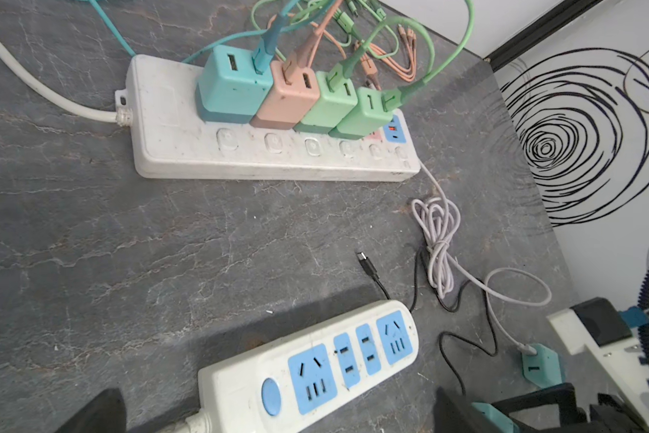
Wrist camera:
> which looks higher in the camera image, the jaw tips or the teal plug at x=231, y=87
the teal plug at x=231, y=87
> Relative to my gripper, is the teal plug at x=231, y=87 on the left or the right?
left
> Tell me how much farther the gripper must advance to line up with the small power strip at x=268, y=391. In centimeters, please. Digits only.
7.5
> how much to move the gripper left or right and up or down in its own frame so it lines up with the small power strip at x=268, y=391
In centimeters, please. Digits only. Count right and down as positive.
[-0.7, 9.9]
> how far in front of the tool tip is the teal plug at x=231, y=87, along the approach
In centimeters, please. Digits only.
16.3
